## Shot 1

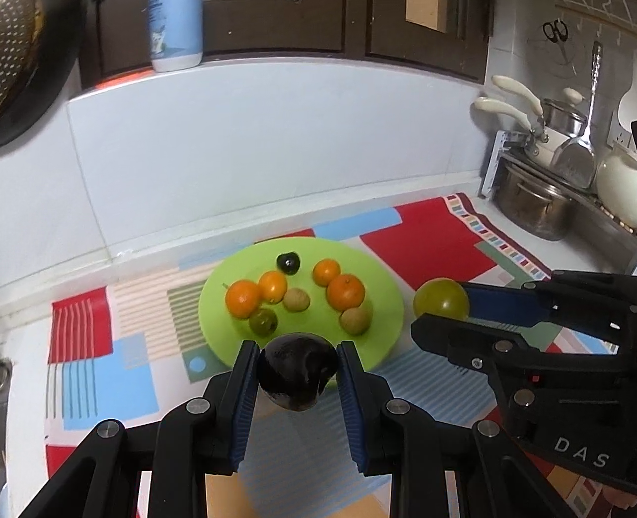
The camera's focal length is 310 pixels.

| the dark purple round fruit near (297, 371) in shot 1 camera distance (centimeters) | 10 |
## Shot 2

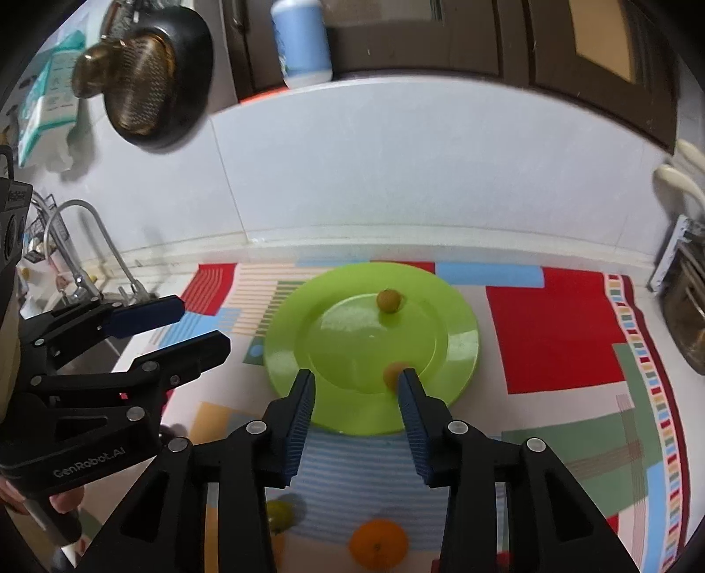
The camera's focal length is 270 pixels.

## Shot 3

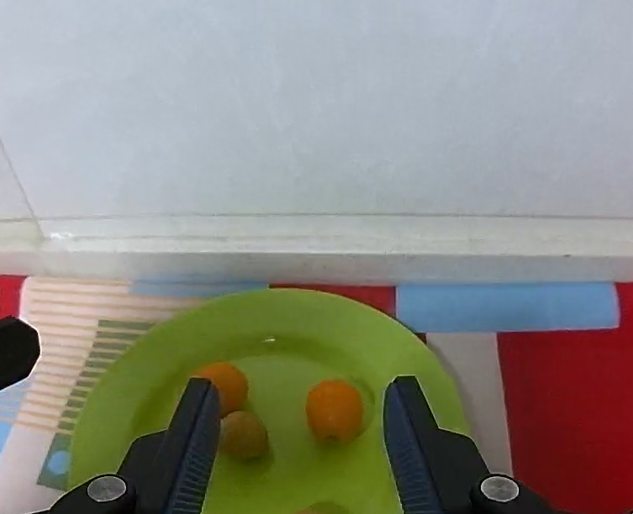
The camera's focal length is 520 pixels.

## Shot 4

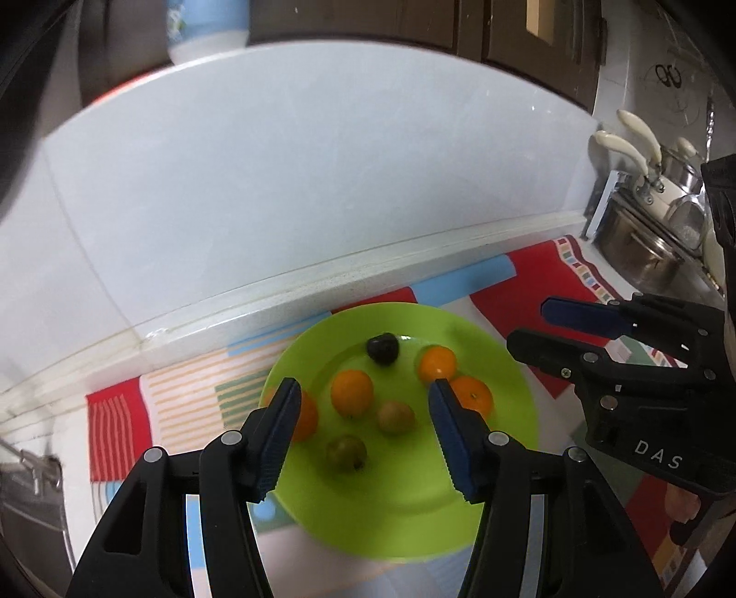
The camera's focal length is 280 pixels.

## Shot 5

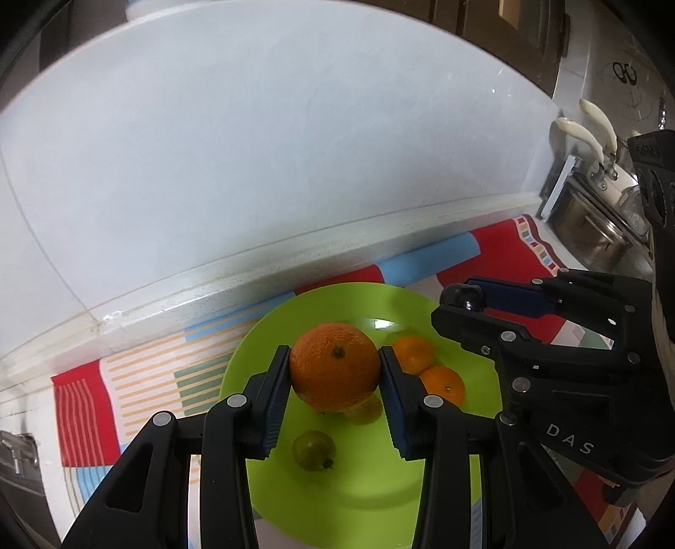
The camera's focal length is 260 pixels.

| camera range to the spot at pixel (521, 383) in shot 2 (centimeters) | 22 |
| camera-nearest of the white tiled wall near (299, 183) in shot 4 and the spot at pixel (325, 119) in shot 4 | spot at pixel (325, 119) in shot 4 |
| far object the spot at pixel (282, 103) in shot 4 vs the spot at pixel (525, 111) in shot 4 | spot at pixel (525, 111) in shot 4 |
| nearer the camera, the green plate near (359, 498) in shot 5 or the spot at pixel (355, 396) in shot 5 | spot at pixel (355, 396) in shot 5 |
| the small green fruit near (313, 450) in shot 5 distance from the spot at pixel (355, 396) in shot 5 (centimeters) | 8 |
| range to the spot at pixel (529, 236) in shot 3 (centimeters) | 32 |
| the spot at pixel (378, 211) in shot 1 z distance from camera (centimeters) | 48 |
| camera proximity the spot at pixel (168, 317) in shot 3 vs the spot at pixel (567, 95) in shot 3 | spot at pixel (567, 95) in shot 3 |
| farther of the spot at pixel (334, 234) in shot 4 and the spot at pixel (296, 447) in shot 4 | spot at pixel (334, 234) in shot 4 |
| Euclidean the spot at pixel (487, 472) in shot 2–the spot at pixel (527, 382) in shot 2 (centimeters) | 22 |
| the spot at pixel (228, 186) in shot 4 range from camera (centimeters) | 16 |
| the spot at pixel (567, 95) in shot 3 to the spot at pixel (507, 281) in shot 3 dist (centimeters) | 13 |
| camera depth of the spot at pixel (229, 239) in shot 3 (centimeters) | 35 |
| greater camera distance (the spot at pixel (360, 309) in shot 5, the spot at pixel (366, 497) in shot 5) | spot at pixel (360, 309) in shot 5 |
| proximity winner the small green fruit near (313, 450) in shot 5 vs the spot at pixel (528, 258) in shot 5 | small green fruit near (313, 450) in shot 5 |
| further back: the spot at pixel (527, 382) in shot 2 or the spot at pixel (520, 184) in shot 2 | spot at pixel (520, 184) in shot 2 |
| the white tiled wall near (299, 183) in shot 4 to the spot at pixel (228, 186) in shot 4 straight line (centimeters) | 5 |
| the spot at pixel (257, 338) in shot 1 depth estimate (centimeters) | 29 |
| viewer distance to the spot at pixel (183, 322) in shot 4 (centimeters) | 21 |
